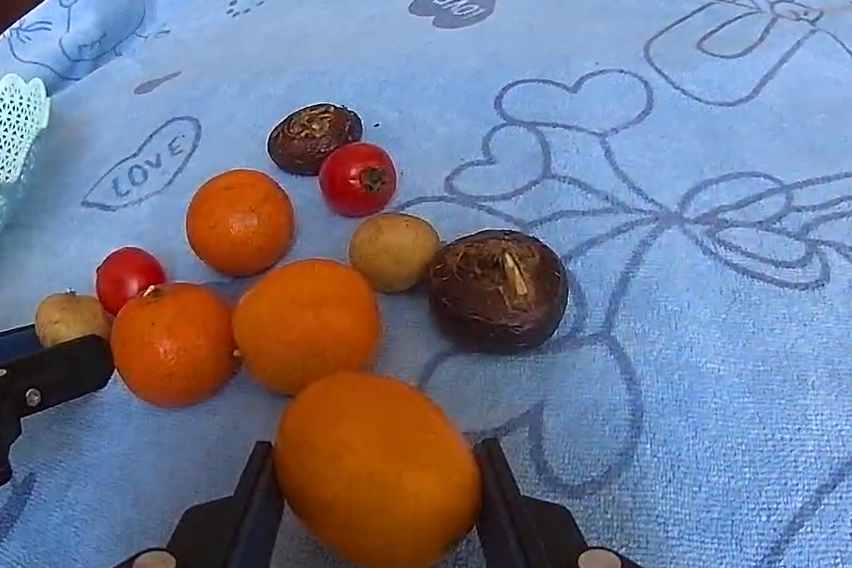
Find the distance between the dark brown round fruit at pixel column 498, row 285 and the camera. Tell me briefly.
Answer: The dark brown round fruit at pixel column 498, row 285 sits 15.1 cm from the camera.
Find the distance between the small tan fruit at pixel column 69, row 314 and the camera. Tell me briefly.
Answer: The small tan fruit at pixel column 69, row 314 sits 18.1 cm from the camera.
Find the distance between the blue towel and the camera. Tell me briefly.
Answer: The blue towel sits 13.0 cm from the camera.
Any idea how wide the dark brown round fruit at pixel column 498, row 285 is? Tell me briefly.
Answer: The width of the dark brown round fruit at pixel column 498, row 285 is 3.9 cm.
